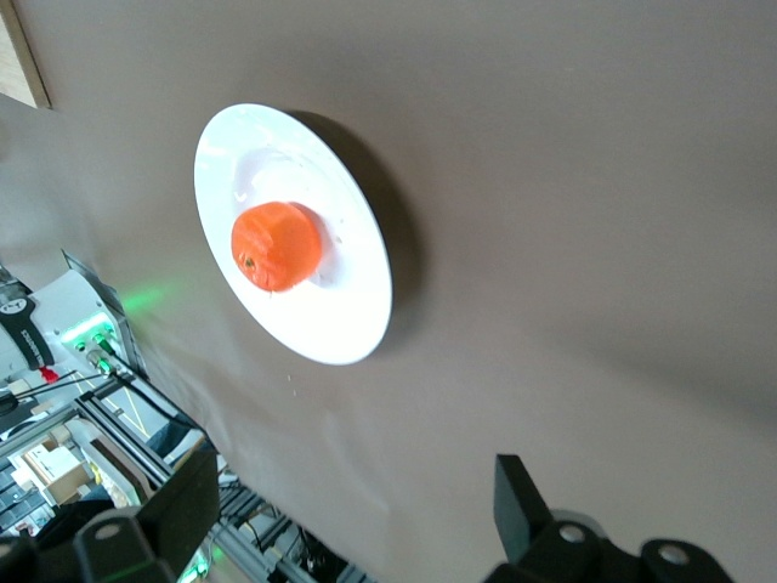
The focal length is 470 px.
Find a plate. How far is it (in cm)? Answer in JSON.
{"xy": [347, 323], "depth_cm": 38.9}
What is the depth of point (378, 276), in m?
0.330
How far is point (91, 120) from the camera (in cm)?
55.6
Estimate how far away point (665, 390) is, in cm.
27.0
